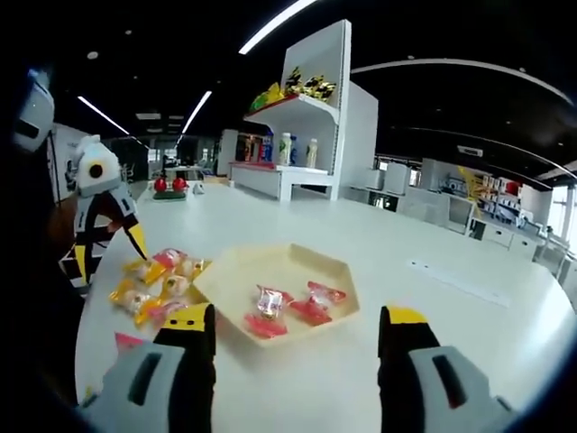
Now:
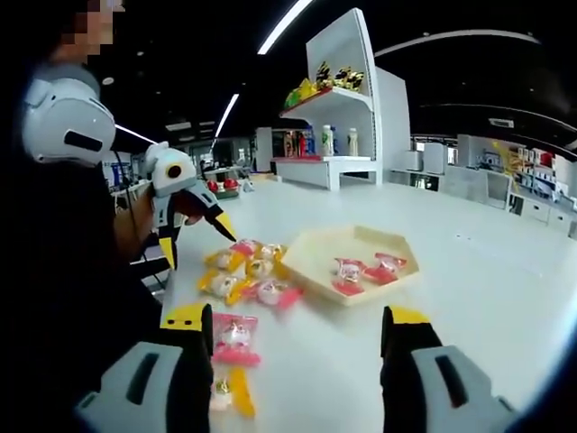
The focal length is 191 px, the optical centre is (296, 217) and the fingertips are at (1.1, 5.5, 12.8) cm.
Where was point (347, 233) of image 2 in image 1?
[282, 252]
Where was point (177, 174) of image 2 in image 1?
[98, 174]
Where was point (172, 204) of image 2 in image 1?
[93, 207]
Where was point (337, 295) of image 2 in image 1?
[247, 336]
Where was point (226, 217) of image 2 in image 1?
[140, 229]
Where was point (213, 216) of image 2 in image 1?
[127, 226]
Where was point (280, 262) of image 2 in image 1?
[193, 284]
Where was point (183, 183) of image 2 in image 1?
[105, 185]
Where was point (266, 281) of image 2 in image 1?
[177, 304]
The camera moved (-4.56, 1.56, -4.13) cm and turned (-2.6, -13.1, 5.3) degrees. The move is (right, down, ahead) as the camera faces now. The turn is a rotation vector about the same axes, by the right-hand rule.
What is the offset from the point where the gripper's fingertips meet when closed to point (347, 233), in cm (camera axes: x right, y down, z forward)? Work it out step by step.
Same point in image 1: (282, 252)
Lens distortion: too large to triangulate
Depth by eye ~ 37.4 cm
Right of the camera ~ 10.2 cm
Down from the camera ~ 3.2 cm
From the fingertips = (right, down, depth) - fingertips = (10.2, 3.2, 37.4) - (1.1, 5.5, 12.8) = (9.1, -2.3, 24.6) cm
Would closing now pinch that exact spot? no
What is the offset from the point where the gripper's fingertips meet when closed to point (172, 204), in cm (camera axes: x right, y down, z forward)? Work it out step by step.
Same point in image 1: (93, 207)
Lens distortion: large, but it has little effect on this depth
Without the rotation = (93, 207) rotated by (2.6, 13.1, -5.3) degrees = (168, 215)
Parallax in y = 215 - 204 = 11 px
Pixels from centre = 215 - 217 = -2 px
Depth = (focal length * move down - pixels from centre * move ahead) / parallax = (191 * 1.56 - (-2) * (-4.13)) / 11 = (297.96 - 8.26) / 11 = 289.7 / 11 = 26.3 cm
Right of the camera ~ -20.2 cm
Down from the camera ~ -2.1 cm
From the fingertips = (right, down, depth) - fingertips = (-20.2, -2.1, 26.3) - (1.1, 5.5, 12.8) = (-21.3, -7.6, 13.5) cm
Would closing now pinch that exact spot? no
